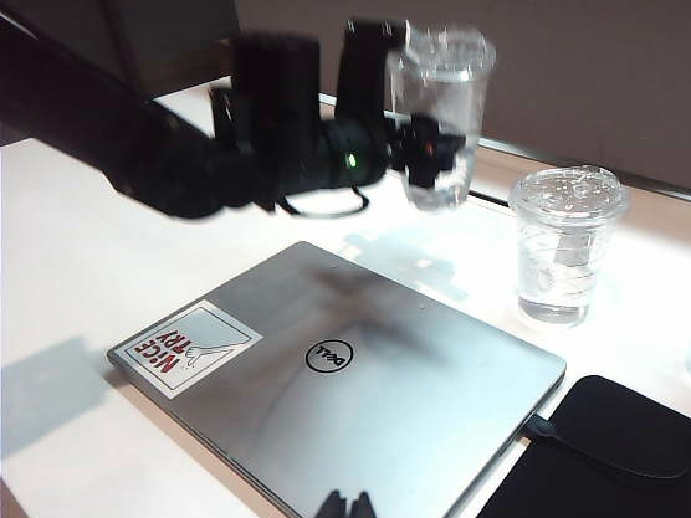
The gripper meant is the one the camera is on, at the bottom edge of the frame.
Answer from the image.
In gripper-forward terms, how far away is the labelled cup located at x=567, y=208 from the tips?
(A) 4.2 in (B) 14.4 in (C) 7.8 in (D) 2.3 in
B

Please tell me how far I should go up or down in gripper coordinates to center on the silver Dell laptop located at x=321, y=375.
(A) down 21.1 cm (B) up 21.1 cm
A

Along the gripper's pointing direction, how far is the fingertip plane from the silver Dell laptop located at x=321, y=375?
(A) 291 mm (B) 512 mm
A

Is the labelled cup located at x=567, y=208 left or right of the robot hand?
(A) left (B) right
B

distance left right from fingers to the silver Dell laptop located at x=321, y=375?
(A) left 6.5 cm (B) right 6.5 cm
A

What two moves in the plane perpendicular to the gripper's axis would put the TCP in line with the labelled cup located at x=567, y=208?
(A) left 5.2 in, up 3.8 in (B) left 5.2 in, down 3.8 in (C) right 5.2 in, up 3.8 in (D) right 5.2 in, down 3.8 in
D

